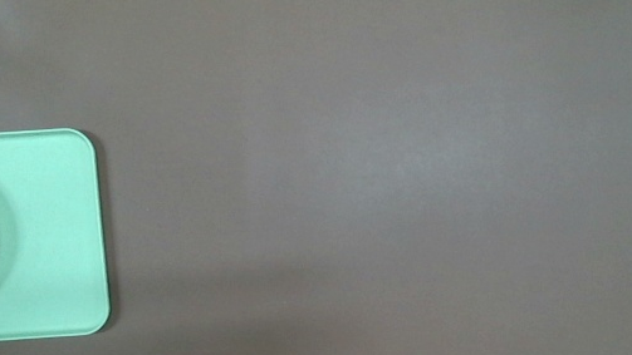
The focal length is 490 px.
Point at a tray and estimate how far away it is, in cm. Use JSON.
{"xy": [42, 287], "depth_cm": 62.3}
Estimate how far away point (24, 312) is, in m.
0.624
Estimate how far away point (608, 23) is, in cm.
61.2
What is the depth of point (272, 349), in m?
0.634
